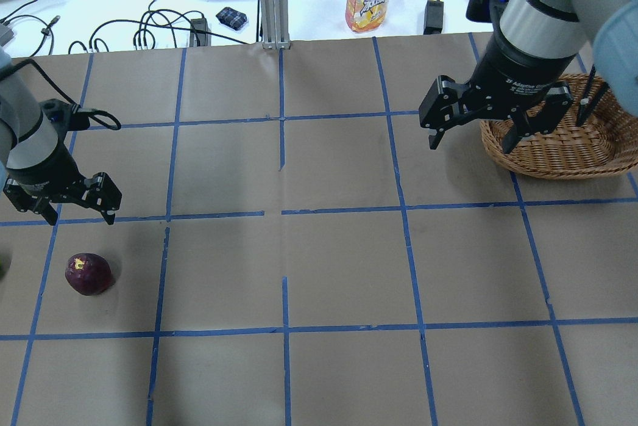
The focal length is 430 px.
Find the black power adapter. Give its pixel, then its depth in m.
(434, 11), 1.161 m
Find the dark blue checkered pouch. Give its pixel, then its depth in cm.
(233, 19), 120.7 cm
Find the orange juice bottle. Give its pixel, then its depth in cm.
(361, 16), 114.0 cm
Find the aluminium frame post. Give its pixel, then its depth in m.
(275, 34), 1.028 m
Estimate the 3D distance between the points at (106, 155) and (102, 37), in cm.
46.4
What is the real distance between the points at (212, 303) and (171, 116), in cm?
45.9
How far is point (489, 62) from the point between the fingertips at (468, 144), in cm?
14.8
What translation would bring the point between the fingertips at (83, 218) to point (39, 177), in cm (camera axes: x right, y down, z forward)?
1.2, -5.1, -14.7
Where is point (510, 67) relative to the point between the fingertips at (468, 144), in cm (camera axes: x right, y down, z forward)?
-3.0, -4.4, -15.1
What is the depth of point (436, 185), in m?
0.894
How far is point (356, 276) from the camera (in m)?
0.824
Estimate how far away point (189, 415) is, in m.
0.738
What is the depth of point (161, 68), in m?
1.065
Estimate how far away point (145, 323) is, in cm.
80.5
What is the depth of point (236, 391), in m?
0.746
